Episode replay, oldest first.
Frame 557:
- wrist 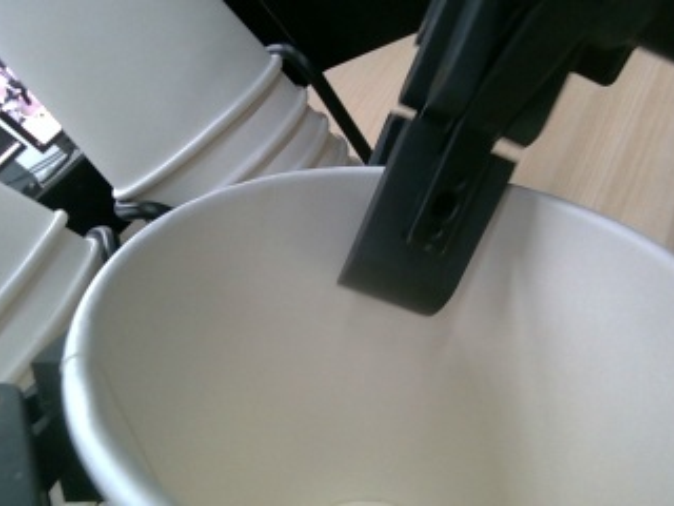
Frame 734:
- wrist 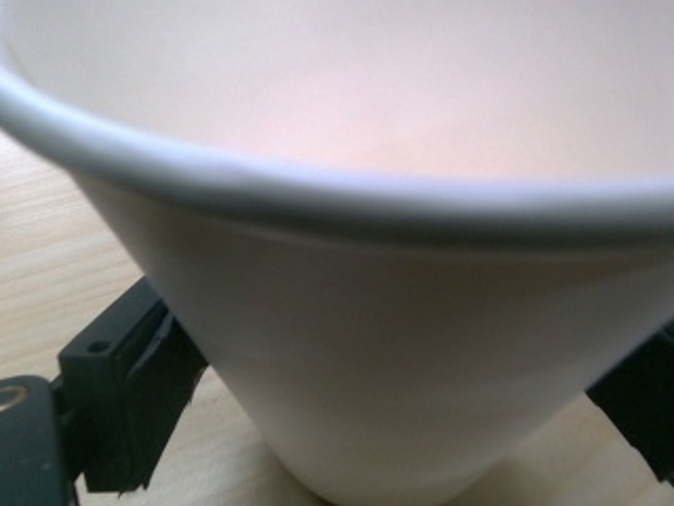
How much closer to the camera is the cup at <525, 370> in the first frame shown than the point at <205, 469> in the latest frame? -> 0.9 in.
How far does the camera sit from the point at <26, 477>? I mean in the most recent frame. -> Roughly 1.9 in.
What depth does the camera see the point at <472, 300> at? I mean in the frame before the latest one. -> Roughly 3.9 in.
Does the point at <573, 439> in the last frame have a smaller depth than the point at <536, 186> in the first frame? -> Yes.
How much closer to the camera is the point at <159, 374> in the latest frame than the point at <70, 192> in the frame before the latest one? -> 32.1 in.
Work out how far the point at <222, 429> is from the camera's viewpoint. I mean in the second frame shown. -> Roughly 4.9 in.
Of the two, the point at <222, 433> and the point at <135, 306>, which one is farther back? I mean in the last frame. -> The point at <222, 433>.
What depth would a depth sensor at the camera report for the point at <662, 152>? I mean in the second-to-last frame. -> Roughly 8.1 in.
